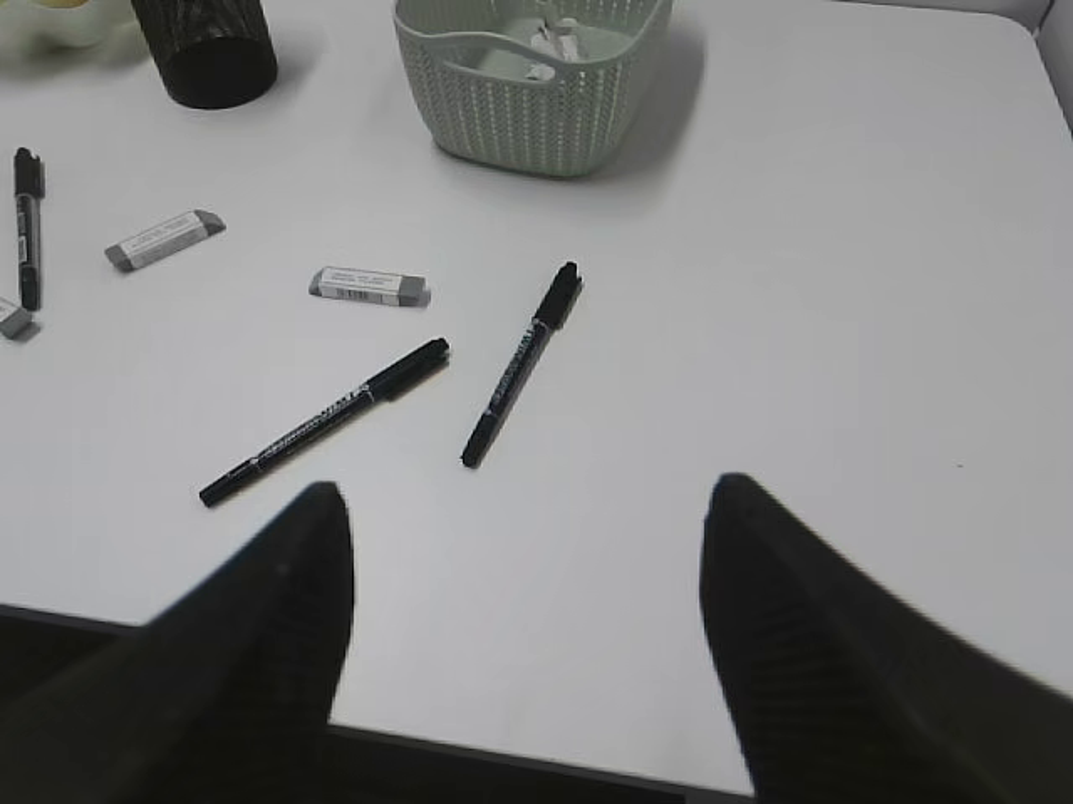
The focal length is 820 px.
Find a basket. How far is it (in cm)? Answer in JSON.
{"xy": [478, 113], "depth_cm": 48.2}
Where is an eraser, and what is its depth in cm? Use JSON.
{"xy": [161, 242], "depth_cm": 46.9}
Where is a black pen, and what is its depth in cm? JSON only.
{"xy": [549, 319], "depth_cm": 43.5}
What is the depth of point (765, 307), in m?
0.451
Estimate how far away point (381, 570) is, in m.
0.359
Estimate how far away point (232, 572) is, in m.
0.091
